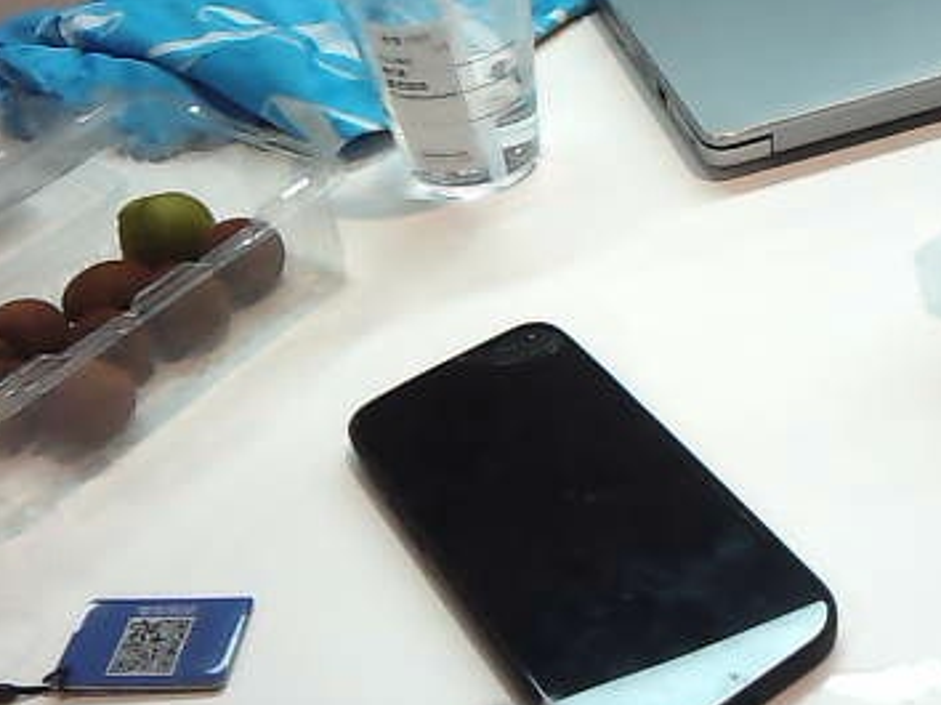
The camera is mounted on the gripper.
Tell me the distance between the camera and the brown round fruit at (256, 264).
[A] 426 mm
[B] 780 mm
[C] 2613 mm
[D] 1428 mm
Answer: A
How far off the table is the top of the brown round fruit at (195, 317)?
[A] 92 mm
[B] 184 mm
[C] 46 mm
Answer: C
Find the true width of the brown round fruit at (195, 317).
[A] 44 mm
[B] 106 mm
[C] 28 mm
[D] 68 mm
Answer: C
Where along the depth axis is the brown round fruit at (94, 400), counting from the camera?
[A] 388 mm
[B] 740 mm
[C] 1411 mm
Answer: A
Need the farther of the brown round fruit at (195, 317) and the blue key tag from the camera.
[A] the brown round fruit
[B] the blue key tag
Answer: A
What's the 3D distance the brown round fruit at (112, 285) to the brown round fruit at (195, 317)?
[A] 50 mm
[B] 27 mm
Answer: A
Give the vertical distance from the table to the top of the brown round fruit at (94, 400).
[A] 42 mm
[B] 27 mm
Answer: A
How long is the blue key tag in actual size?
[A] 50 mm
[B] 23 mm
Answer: A
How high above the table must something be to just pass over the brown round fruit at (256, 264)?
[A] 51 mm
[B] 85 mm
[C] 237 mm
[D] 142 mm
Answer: A
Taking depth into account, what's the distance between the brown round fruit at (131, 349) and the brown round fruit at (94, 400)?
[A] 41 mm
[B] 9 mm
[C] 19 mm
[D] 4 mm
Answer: C
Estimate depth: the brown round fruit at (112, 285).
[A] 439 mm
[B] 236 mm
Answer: A
